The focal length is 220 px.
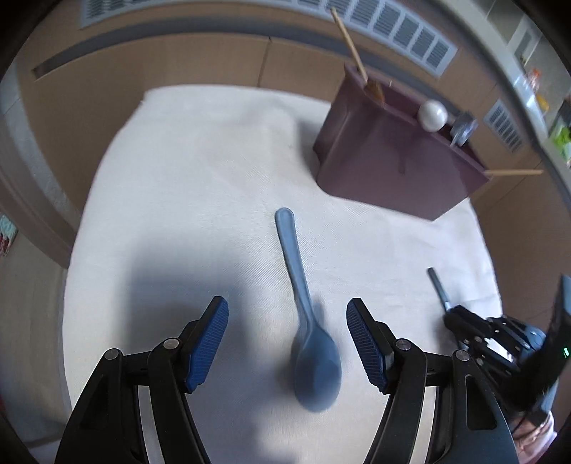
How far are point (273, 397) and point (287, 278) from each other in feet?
0.273

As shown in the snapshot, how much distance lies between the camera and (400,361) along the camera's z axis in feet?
0.208

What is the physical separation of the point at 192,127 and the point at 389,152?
19.6 cm

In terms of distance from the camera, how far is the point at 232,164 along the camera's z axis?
0.615 feet

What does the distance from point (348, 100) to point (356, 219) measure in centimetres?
10.8

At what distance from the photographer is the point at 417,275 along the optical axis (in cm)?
19.0

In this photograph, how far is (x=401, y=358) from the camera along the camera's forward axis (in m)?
0.064

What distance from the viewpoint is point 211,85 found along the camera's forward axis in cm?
25.2

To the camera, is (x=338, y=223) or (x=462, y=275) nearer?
(x=338, y=223)

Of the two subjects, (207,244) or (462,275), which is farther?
(462,275)

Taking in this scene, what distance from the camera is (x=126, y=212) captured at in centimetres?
14.0

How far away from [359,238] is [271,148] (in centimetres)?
12.5

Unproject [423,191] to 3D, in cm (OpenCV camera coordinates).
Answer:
(13.7, -5.0, 18.6)

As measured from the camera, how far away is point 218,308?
98mm

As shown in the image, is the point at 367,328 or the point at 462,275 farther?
the point at 462,275

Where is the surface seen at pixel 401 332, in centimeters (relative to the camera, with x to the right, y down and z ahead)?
(9.8, 7.7, 15.7)

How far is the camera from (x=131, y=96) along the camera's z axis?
22.7 cm

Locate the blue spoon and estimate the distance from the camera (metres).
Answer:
(311, 320), 0.138 metres

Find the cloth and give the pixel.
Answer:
[200,199]
